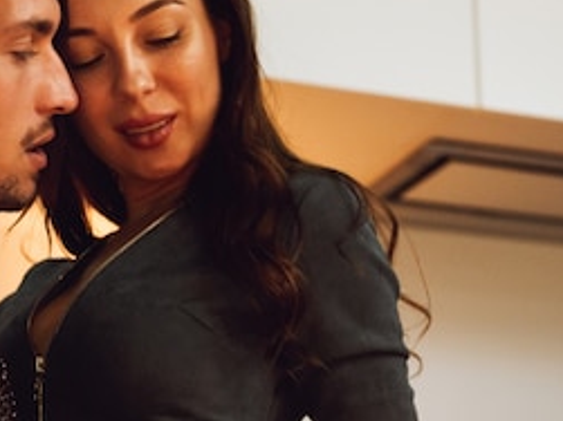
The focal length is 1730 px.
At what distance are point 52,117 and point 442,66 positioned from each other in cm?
86

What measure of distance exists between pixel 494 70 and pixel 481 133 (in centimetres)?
10

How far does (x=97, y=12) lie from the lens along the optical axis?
1550 mm

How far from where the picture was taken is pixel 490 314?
9.12 feet

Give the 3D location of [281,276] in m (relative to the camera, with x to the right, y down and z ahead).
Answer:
(0.00, 0.05, 1.34)

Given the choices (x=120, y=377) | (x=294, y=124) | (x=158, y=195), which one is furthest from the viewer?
(x=294, y=124)

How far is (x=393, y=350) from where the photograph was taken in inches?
53.1

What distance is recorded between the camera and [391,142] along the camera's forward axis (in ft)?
8.06

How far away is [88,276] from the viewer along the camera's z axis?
147 cm

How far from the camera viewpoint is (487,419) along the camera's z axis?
274 centimetres

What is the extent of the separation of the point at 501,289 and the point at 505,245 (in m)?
0.08

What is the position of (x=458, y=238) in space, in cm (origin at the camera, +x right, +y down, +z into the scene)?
(29, 5, 278)

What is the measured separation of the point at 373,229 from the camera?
1431 millimetres

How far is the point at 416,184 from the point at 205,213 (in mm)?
1151

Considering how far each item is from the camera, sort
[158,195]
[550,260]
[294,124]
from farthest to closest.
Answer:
[550,260]
[294,124]
[158,195]

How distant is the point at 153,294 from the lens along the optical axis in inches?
54.2

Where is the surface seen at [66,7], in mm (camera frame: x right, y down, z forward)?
(-196, -184, 1583)

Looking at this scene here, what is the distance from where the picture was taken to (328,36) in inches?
90.1

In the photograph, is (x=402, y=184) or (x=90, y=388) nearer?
(x=90, y=388)

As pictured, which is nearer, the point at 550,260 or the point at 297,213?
the point at 297,213

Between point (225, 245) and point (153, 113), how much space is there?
165 mm

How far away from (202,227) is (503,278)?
4.68ft
